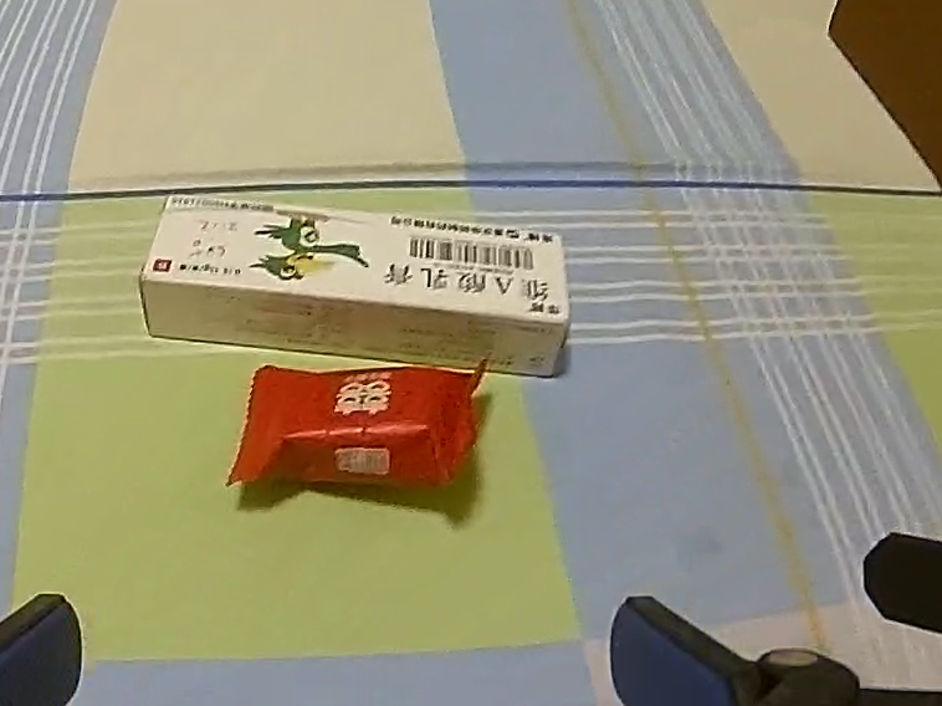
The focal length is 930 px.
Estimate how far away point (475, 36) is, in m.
0.385
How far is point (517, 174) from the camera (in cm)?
33.4
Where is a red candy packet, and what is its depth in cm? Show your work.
Pixel: (383, 425)
Edges: (245, 423), (474, 427)
Size in the image = √((474 − 245)² + (427 − 423)²) = 229 px
Physical size ≈ 6.0 cm
Distance from the camera = focal length × physical size / size in the image = 930 × 6.0 / 229 = 24.4 cm
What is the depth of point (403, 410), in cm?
23.7
